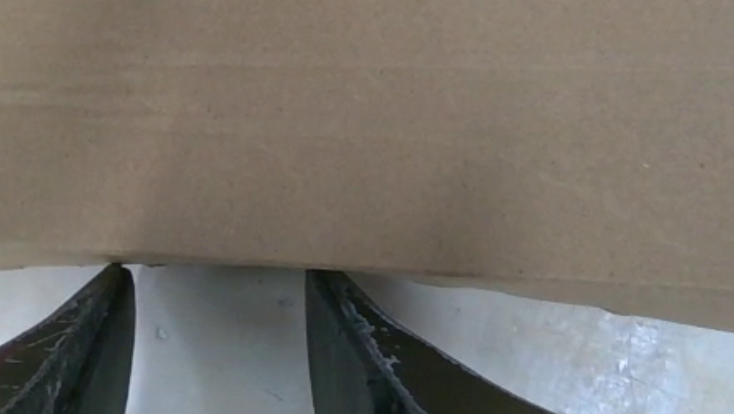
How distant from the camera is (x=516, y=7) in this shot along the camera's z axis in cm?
11.9

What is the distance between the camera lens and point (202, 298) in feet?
0.504

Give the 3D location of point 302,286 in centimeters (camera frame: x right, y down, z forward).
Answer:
(-1.4, 1.7, 15.3)

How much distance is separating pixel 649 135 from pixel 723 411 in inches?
2.46

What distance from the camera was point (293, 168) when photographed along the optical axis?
11.7cm

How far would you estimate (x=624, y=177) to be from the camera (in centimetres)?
11.7

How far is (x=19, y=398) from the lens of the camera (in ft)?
0.244

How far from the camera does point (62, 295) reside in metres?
0.155

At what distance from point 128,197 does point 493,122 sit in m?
0.060

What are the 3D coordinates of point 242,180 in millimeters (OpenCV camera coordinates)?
(-21, -4, 117)

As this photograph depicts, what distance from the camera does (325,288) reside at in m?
0.128

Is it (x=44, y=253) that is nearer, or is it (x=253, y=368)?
(x=44, y=253)

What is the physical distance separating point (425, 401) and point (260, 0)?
0.233 ft

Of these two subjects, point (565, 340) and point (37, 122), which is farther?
point (565, 340)

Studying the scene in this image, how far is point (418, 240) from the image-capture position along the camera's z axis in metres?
0.117

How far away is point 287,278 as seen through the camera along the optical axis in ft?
0.502

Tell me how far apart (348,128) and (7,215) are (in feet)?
0.198

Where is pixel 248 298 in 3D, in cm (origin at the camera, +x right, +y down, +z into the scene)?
(-2.6, 2.0, 15.3)

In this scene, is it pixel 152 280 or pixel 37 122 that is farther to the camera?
pixel 152 280

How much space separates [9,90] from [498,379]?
10.9cm

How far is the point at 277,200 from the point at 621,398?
80 millimetres
